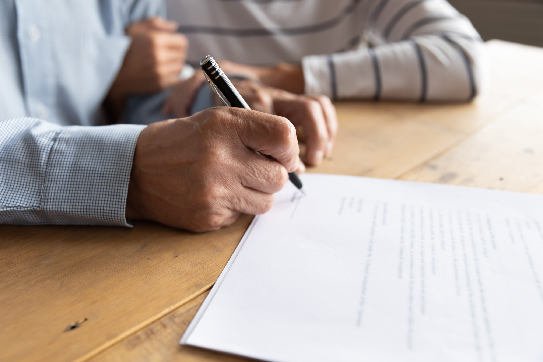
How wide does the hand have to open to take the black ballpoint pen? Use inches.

~0.5 inches

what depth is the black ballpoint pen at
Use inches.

~13.9 inches

